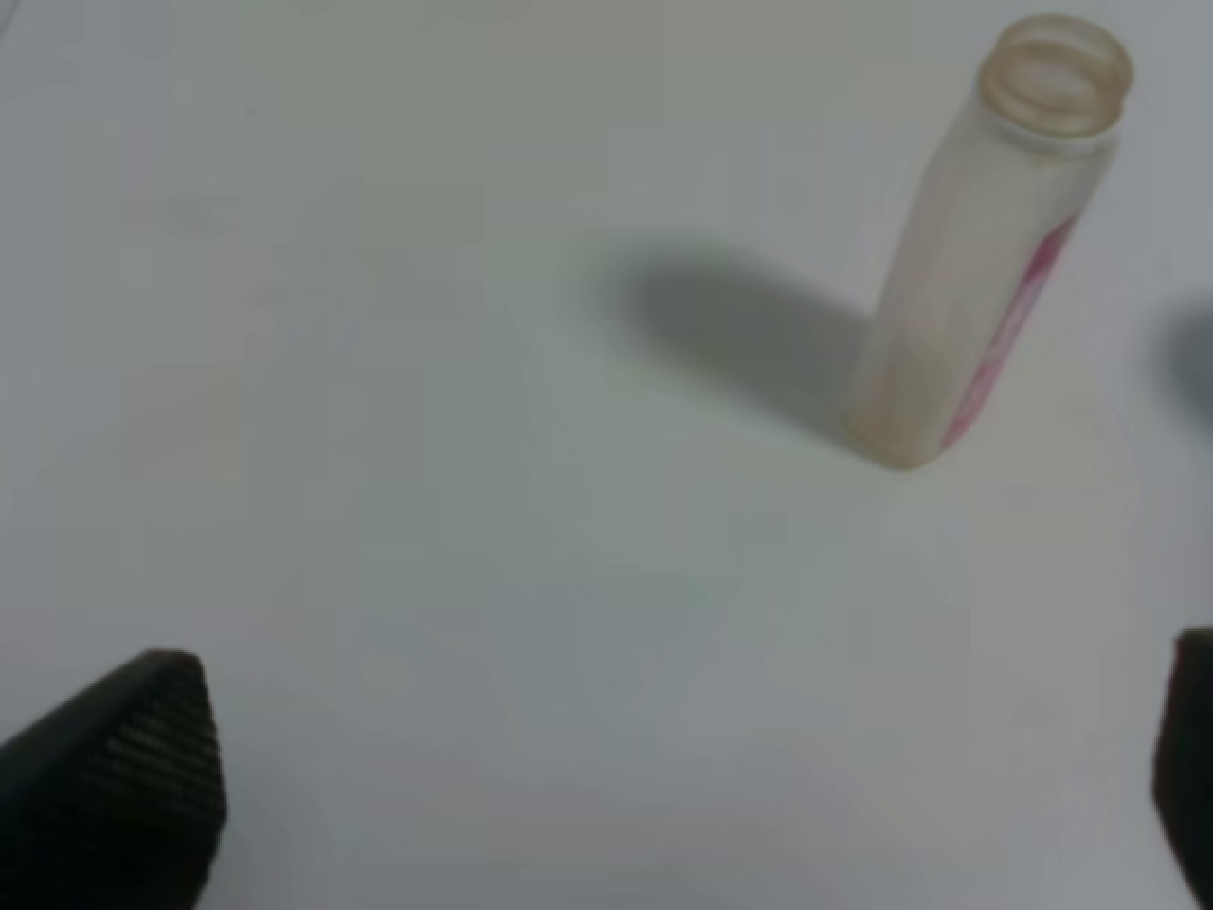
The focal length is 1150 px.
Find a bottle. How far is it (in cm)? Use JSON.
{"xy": [1020, 162], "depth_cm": 30.0}
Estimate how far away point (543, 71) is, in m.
0.536
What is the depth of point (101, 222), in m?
0.462
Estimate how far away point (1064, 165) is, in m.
0.299
